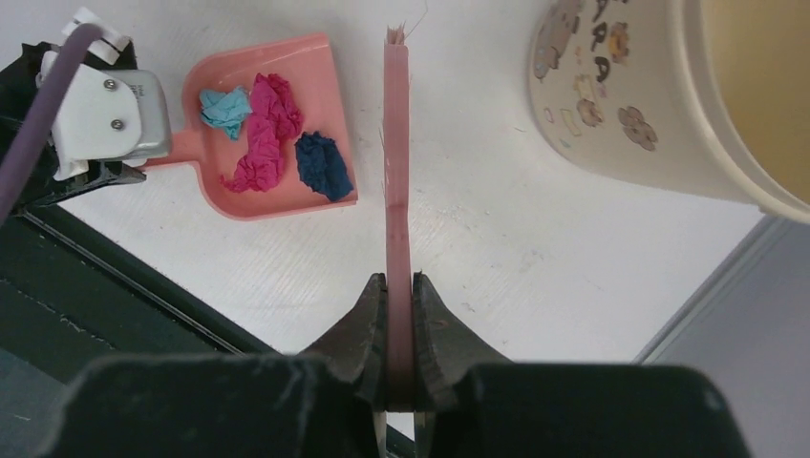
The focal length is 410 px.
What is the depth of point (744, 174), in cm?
19.8
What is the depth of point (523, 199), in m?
0.44
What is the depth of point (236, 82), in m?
0.38
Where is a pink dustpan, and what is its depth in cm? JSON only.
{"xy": [296, 57], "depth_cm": 37.8}
